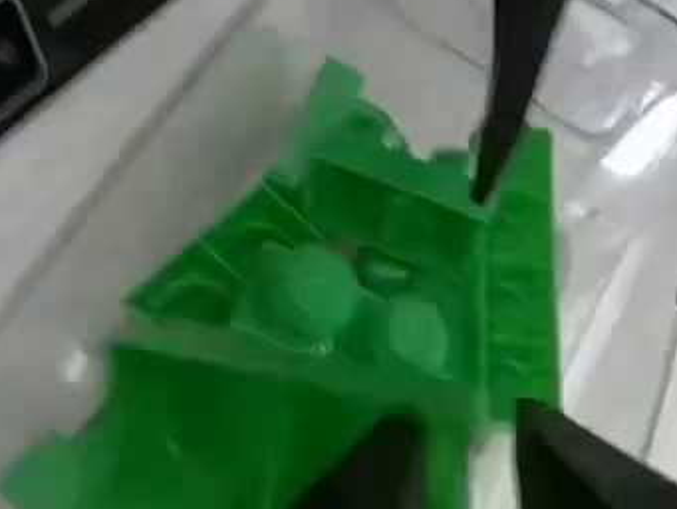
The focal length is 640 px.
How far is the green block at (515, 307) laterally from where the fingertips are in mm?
The side offset from the fingertips to the green block at (515, 307) works out to 29 mm to the right.
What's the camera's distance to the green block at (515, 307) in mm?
The range from the camera to the green block at (515, 307) is 235 mm.
